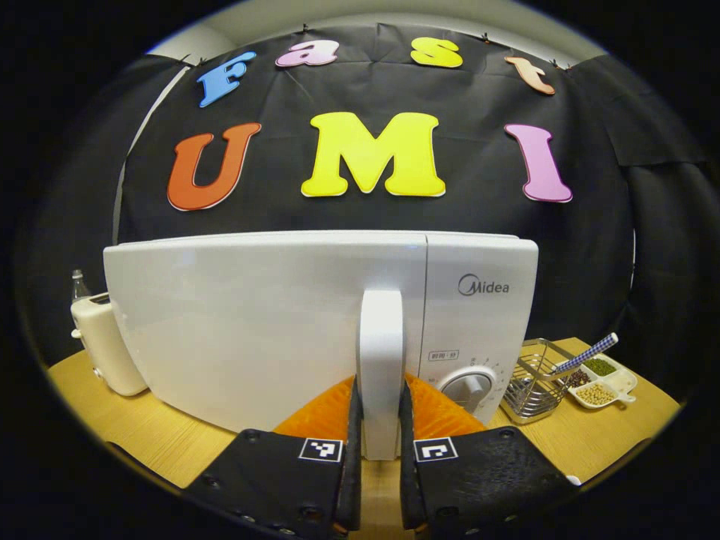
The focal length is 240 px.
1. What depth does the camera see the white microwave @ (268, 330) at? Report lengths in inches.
5.7 inches
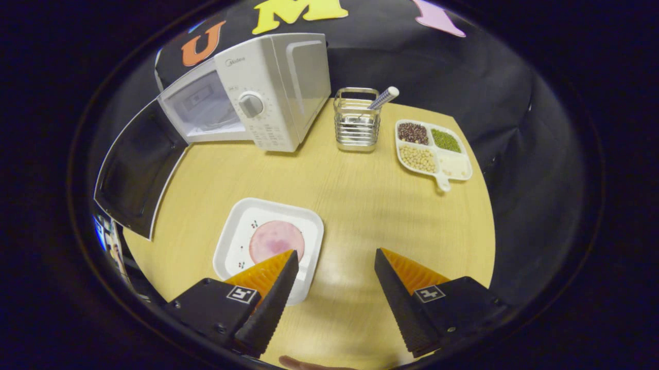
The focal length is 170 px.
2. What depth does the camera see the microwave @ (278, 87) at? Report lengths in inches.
7.2 inches
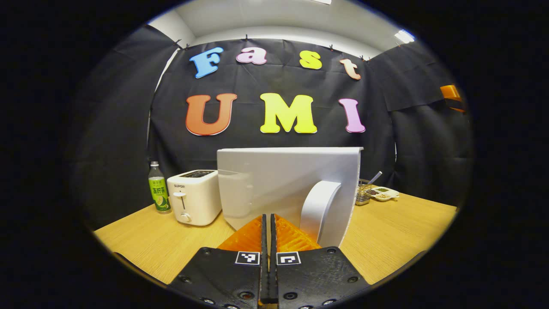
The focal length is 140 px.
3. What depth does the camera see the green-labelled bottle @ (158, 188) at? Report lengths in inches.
12.0 inches
